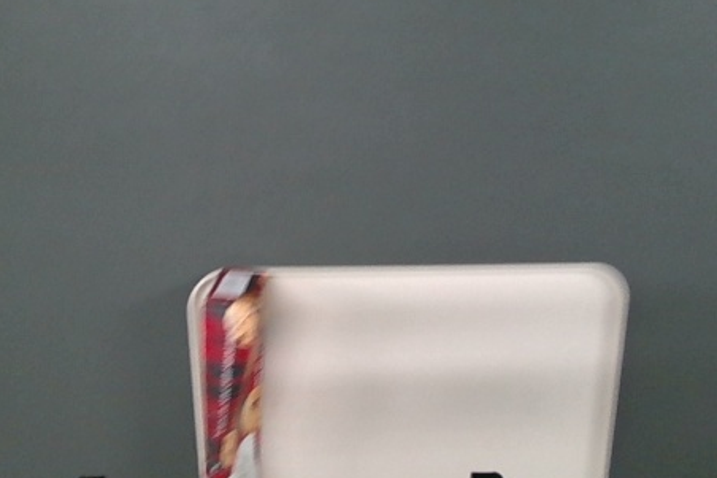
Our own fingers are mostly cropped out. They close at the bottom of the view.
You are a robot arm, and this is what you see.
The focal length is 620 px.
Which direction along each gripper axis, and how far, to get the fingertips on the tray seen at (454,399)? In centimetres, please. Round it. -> right 12 centimetres, then down 11 centimetres, then forward 35 centimetres
